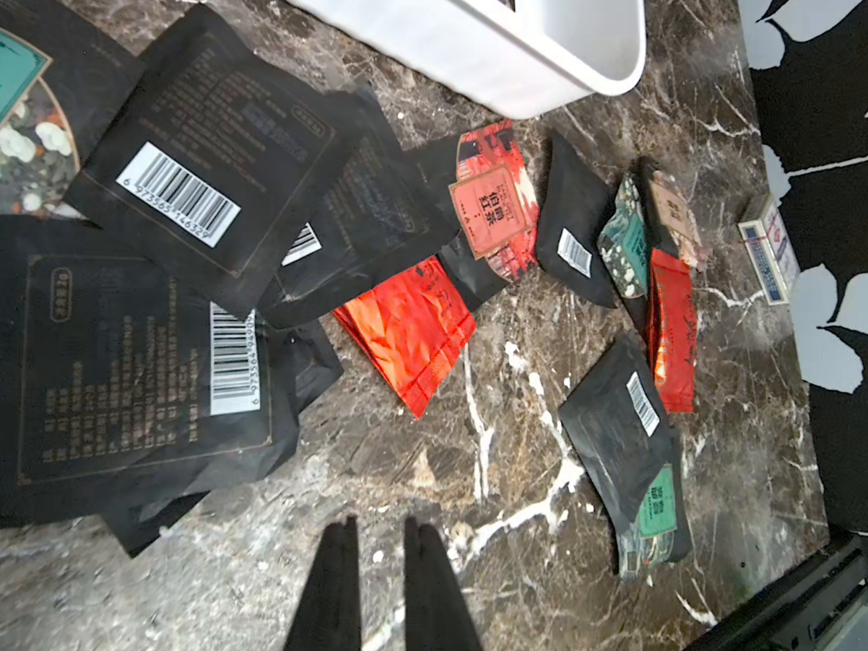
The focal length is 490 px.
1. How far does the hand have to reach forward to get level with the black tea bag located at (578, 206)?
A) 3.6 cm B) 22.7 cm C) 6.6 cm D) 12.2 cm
B) 22.7 cm
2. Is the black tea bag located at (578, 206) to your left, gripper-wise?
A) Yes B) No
B) No
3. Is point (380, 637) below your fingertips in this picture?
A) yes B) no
A) yes
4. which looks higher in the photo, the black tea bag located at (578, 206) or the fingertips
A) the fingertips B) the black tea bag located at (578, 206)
B) the black tea bag located at (578, 206)
